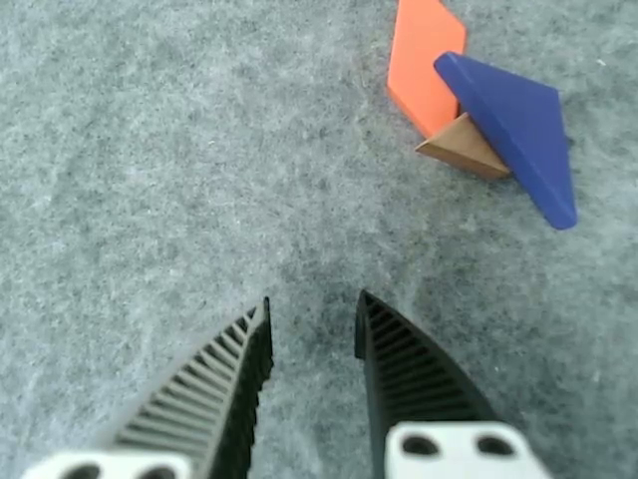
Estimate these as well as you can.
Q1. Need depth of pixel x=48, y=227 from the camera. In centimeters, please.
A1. 15.7 centimeters

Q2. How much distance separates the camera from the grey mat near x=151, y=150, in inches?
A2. 6.3 inches

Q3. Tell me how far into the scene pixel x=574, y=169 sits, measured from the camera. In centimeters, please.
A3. 14.6 centimeters

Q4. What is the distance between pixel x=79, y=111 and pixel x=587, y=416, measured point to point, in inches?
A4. 7.6 inches

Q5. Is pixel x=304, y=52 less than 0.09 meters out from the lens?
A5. No

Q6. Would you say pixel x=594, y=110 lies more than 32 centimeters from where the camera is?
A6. No

